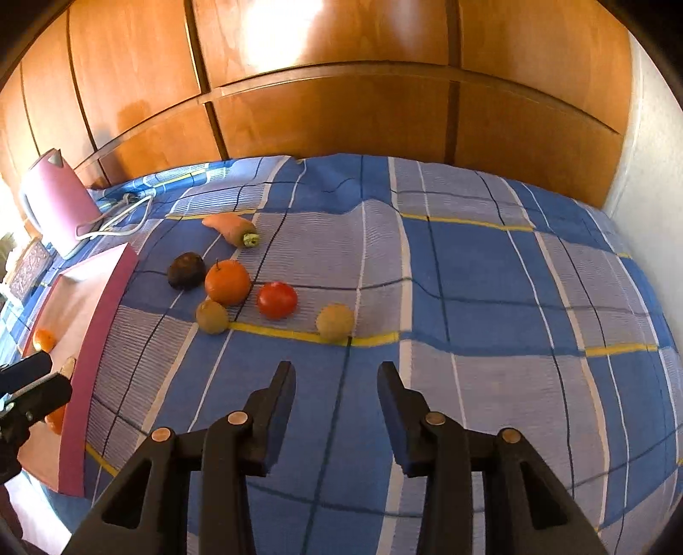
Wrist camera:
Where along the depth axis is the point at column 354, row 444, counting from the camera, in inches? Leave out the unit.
5.2
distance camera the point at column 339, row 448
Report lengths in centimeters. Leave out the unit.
13.2
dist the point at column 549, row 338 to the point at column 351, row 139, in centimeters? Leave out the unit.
37.2
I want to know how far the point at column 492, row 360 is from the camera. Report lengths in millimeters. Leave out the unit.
156
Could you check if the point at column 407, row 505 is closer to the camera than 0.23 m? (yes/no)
Yes
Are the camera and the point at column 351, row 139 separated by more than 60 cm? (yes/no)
No
